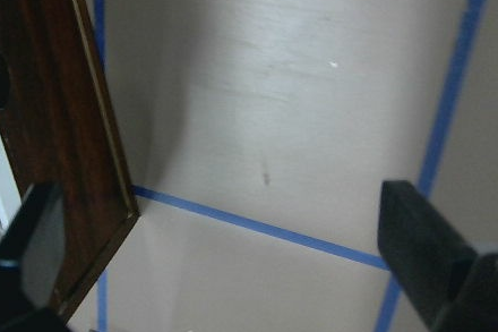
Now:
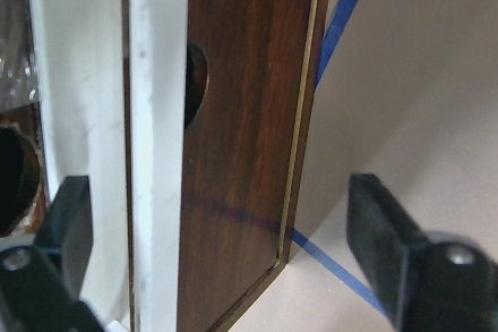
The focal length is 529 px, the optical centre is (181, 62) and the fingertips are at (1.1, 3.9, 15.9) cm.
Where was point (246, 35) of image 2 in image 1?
[29, 38]
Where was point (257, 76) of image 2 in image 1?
[50, 67]
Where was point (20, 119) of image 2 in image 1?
out of view
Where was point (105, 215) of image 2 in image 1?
out of view
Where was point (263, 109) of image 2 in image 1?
[64, 90]
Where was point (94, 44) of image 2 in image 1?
out of view
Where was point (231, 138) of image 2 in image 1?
[45, 112]
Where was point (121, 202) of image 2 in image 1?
out of view
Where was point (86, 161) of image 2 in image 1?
out of view
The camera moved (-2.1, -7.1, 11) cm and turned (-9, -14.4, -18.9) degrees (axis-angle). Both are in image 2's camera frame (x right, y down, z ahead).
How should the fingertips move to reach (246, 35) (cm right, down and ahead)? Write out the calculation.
In image 1: (29, 38)
Lens distortion: small
With the camera's turn undone = (29, 38) rotated by (9, 14.4, 18.9) degrees = (191, -69)
Disparity in y = -69 - 35 = -104 px
Pixels from centre = -69 - 62 = -131 px
Depth = (focal length × move down - pixels from centre × move ahead) / disparity = (529 × (-7.1) - (-131) × 11) / (-104) = (-3755.9 - (-1441)) / (-104) = -2314.9 / (-104) = 22.3 cm
Right of the camera = (x - centre x) × depth / focal length = (246 - 181) × 22.3 / 529 = 2.7 cm
Down from the camera = (y - centre y) × depth / focal length = (35 - 62) × 22.3 / 529 = -1.1 cm
Offset = (right, down, depth) - fingertips = (2.7, -1.1, 22.3) - (1.1, 3.9, 15.9) = (1.6, -5.0, 6.4) cm
Between the fingers? no
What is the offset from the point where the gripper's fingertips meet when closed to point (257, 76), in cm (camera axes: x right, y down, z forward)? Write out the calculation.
In image 1: (50, 67)
Lens distortion: small
With the camera's turn undone = (50, 67) rotated by (9, 14.4, 18.9) degrees = (201, -35)
Disparity in y = -35 - 76 = -111 px
Pixels from centre = -35 - 62 = -97 px
Depth = (focal length × move down - pixels from centre × move ahead) / disparity = (529 × (-7.1) - (-97) × 11) / (-111) = (-3755.9 - (-1067)) / (-111) = -2688.9 / (-111) = 24.2 cm
Right of the camera = (x - centre x) × depth / focal length = (257 - 181) × 24.2 / 529 = 3.5 cm
Down from the camera = (y - centre y) × depth / focal length = (76 - 62) × 24.2 / 529 = 0.6 cm
Offset = (right, down, depth) - fingertips = (3.5, 0.6, 24.2) - (1.1, 3.9, 15.9) = (2.4, -3.3, 8.3) cm
Between the fingers? no
